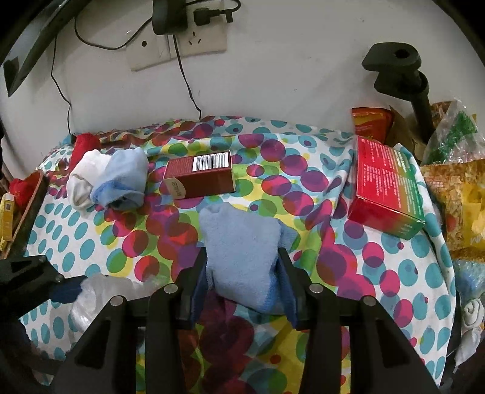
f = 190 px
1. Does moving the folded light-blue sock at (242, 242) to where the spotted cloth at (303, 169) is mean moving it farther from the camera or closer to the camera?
Farther
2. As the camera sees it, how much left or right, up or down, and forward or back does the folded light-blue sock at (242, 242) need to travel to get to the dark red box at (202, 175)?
Left 3.4 centimeters, up 4.4 centimeters and forward 5.8 centimeters
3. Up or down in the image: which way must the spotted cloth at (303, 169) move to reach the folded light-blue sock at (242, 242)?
Down
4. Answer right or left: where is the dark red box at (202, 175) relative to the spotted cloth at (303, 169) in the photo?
Left
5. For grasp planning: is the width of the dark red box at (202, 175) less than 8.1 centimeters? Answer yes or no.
Yes
